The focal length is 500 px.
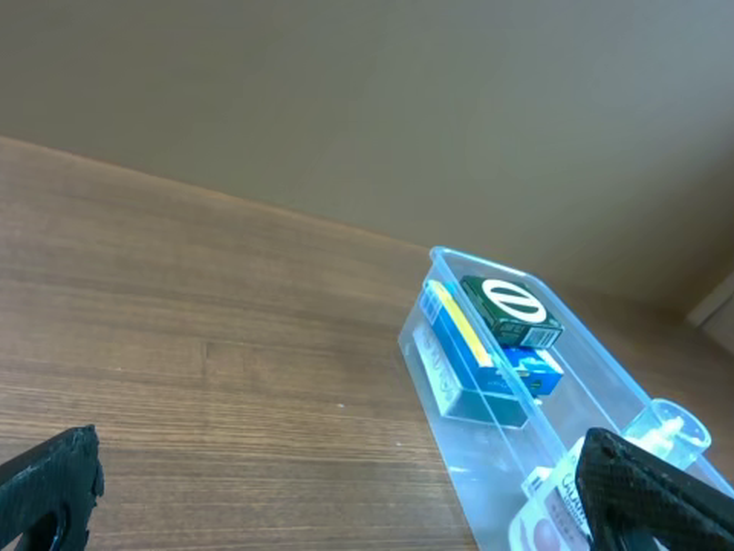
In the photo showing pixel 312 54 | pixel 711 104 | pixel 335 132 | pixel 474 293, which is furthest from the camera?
pixel 711 104

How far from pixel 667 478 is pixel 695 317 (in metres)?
1.113

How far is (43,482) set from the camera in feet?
0.247

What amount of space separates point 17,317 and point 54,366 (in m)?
0.049

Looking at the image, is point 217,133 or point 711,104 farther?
point 711,104

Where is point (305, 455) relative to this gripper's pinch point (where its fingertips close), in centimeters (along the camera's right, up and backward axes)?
(-3.5, -8.2, -22.4)

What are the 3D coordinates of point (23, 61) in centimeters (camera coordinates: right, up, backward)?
(-33.2, 20.6, -46.0)

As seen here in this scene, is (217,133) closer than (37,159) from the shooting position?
No

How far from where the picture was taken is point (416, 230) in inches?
27.90

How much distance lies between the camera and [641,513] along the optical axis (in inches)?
3.06

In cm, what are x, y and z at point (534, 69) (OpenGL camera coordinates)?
(20.4, 25.1, -61.3)

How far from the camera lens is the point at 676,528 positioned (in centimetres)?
7.0

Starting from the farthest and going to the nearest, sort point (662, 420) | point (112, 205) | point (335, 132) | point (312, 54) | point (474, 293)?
point (335, 132), point (312, 54), point (112, 205), point (474, 293), point (662, 420)

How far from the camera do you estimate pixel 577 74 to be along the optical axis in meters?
0.633

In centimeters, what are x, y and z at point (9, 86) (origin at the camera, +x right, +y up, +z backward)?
(-35.2, 18.6, -46.8)

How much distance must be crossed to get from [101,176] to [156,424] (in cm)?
32.8

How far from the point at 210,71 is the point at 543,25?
1.257ft

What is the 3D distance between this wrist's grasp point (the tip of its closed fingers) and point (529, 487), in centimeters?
22.9

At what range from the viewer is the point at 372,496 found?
0.314 m

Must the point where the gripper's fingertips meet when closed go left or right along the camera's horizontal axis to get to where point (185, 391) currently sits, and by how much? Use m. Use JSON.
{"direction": "left", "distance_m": 0.114}

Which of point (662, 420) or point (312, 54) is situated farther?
point (312, 54)

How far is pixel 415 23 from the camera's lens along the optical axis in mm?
542

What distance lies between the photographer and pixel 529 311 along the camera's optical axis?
40.5 centimetres

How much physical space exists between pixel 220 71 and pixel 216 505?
1.409 feet

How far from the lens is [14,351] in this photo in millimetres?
288

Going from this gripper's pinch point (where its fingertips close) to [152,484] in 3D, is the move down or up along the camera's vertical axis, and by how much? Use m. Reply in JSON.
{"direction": "down", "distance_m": 0.077}

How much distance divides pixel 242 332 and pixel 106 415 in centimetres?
13.1
